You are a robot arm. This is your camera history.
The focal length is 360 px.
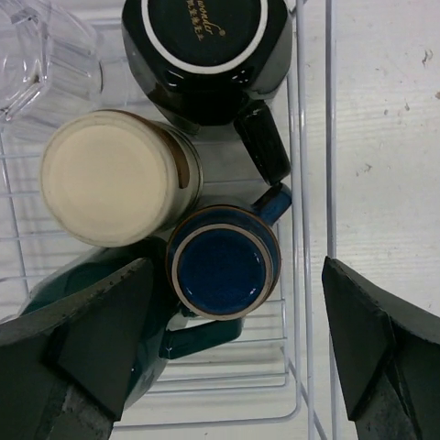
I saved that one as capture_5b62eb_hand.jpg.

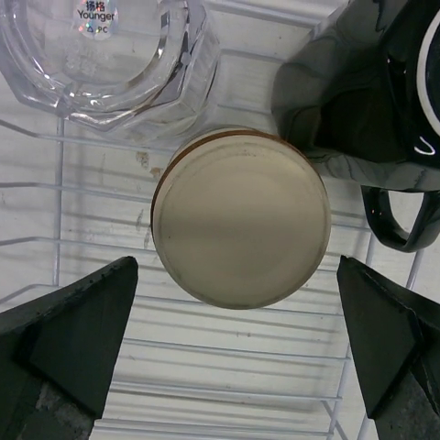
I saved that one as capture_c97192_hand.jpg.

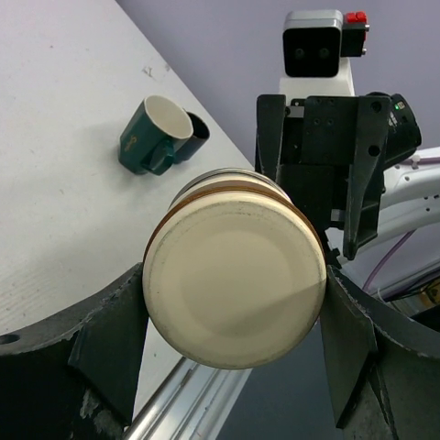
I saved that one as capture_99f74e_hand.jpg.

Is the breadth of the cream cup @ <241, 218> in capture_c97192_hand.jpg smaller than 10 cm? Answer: Yes
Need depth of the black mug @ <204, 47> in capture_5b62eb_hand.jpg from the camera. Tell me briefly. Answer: About 13.3 cm.
